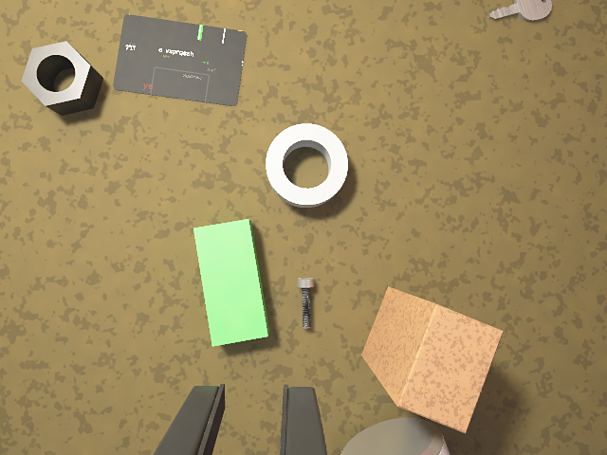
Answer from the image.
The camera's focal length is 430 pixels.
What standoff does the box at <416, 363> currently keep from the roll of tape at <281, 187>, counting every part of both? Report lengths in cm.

7 centimetres

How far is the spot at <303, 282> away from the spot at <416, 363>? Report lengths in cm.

10 centimetres

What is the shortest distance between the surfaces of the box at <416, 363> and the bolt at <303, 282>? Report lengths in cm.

4 centimetres

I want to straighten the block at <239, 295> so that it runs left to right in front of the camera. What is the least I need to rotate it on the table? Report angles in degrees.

80°

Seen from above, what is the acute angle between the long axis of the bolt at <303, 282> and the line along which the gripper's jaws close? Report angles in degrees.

88°

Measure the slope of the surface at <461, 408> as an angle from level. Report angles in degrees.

0°

